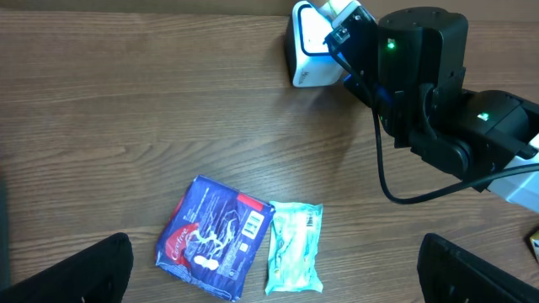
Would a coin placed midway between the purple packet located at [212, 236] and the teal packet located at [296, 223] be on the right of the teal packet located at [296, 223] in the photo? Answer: No
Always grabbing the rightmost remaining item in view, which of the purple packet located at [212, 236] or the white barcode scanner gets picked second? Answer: The purple packet
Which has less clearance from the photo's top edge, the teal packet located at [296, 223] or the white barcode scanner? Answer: The white barcode scanner
